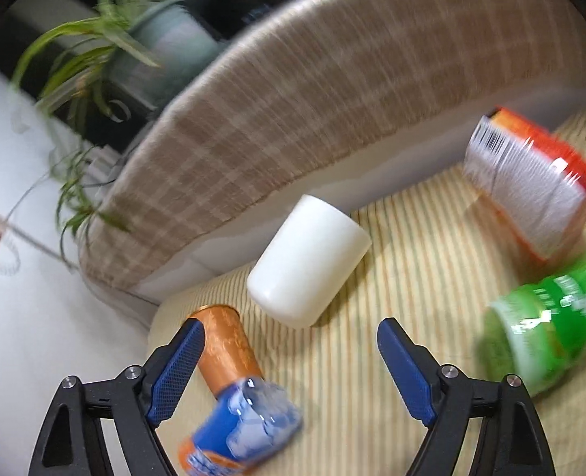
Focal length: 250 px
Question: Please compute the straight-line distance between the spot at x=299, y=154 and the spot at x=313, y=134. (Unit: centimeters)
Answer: 2.5 centimeters

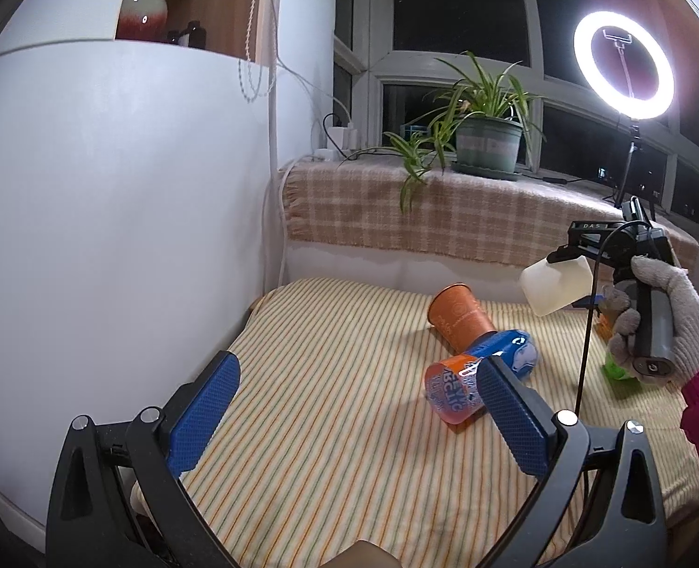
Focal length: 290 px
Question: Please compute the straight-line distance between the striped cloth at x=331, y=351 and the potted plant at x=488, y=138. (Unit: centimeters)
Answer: 44.4 centimeters

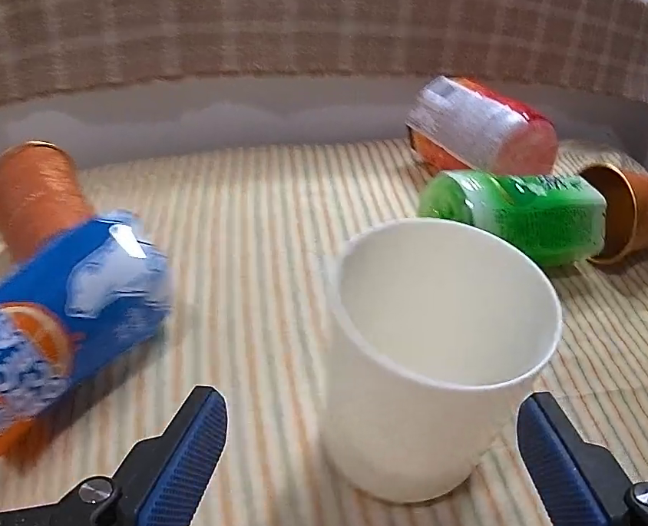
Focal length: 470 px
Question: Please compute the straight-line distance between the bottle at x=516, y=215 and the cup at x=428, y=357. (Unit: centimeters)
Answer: 10.6 centimeters

